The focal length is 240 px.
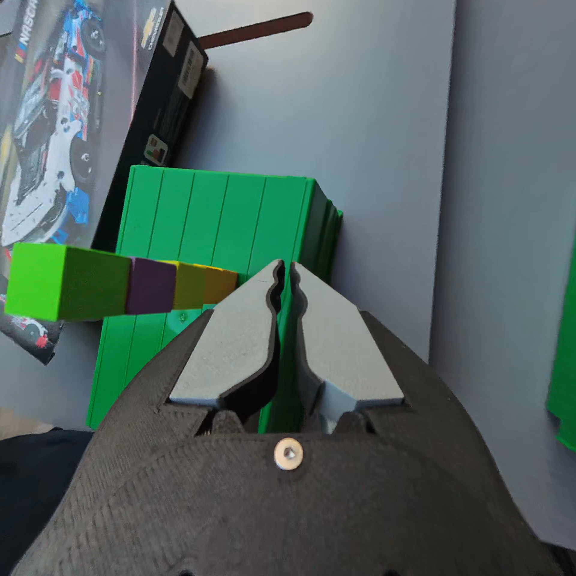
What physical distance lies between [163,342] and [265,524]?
20.7cm

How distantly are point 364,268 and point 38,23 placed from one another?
53.4 centimetres

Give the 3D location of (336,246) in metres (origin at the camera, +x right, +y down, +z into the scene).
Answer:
(0.056, -0.049, 0.280)

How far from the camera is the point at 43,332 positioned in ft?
1.00

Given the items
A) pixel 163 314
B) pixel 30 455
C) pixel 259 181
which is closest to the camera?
pixel 259 181

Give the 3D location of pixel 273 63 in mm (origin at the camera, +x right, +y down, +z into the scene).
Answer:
(-19, -287, 309)

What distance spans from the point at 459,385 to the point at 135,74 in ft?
1.73

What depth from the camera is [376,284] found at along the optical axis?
0.27 m

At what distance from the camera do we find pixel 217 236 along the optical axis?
20.6 cm

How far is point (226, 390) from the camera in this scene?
66 millimetres

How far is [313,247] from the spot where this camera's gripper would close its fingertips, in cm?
7.0

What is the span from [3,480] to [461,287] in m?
0.59

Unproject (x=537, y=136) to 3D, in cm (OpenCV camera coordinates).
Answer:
(28.8, -17.5, 27.9)

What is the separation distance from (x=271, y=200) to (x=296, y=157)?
5.48 inches

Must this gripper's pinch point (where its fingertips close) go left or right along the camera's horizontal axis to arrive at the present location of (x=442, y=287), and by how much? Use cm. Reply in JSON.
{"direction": "right", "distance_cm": 19.4}

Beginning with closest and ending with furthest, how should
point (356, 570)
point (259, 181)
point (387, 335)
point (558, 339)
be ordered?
point (356, 570), point (387, 335), point (259, 181), point (558, 339)

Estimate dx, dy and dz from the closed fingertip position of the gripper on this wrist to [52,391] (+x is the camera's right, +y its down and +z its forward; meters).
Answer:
(-0.392, 0.186, 0.249)

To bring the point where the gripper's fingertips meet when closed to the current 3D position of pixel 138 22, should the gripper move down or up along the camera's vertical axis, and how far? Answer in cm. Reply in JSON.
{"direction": "up", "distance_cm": 28.9}

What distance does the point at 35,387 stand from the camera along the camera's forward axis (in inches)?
16.26

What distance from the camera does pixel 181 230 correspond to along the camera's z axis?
21.6cm

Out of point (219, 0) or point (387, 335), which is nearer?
point (387, 335)

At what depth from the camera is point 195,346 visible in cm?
7.9

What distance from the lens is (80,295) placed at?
0.08 metres

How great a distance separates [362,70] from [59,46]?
388 mm

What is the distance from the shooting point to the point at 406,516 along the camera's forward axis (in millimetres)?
42

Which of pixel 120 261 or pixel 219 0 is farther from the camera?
pixel 219 0

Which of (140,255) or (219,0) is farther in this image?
(219,0)
